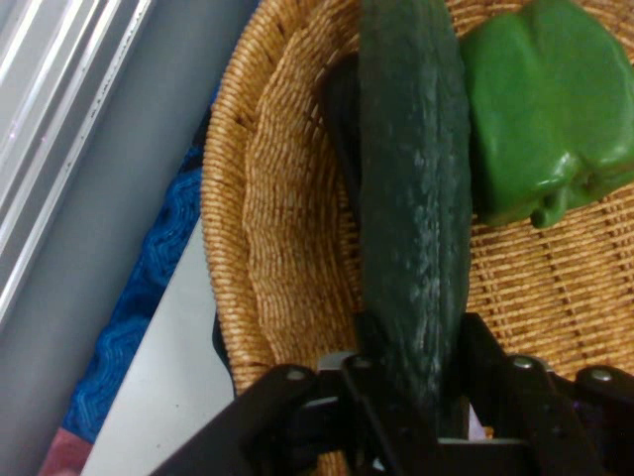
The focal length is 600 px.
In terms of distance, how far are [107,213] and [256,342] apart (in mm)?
375

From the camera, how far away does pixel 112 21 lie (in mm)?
442

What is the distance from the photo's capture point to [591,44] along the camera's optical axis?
22.0cm

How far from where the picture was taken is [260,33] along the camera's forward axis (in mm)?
235

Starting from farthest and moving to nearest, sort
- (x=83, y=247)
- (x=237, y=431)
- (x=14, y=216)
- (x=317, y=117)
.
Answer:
1. (x=83, y=247)
2. (x=14, y=216)
3. (x=317, y=117)
4. (x=237, y=431)

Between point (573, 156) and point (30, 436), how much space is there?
1.881 feet

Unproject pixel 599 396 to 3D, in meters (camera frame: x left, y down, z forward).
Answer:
(-0.062, 0.035, 0.133)

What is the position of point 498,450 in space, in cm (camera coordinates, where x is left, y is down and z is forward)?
(-3.2, 3.7, 10.6)

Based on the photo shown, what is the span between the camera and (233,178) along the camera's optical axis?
0.24 meters

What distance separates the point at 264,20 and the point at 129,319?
396mm

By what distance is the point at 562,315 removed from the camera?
0.874ft

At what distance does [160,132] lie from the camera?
569mm

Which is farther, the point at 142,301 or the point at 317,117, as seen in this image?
the point at 142,301

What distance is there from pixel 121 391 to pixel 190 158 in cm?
32.9

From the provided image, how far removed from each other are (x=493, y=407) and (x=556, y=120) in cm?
12.0

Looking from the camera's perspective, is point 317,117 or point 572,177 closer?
point 572,177

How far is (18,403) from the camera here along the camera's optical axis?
0.55m

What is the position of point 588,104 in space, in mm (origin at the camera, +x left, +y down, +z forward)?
(-96, -47, 214)

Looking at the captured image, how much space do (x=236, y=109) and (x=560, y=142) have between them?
0.12 metres

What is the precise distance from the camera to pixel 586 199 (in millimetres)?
242

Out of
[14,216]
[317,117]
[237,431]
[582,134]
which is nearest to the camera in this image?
[237,431]

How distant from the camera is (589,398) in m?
0.14

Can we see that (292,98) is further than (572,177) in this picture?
Yes
